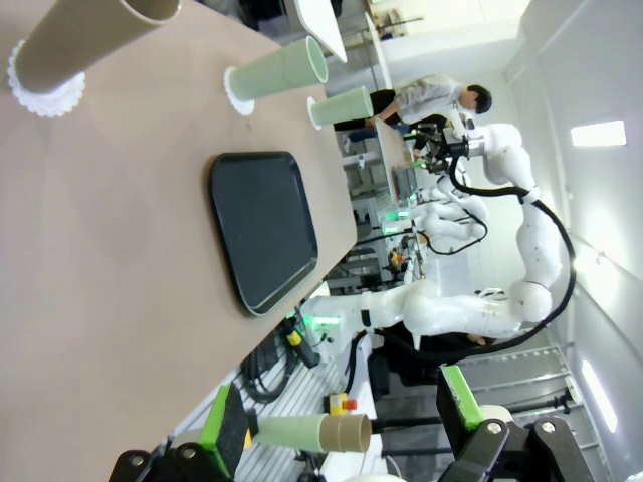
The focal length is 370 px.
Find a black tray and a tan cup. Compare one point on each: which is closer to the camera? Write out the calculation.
Black tray: pixel (257, 195), depth ≈ 63.8 cm
Tan cup: pixel (78, 32), depth ≈ 19.7 cm
Depths: 19.7 < 63.8
Answer: tan cup
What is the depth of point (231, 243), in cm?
54.4
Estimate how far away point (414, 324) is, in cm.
96.7
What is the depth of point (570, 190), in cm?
319.8
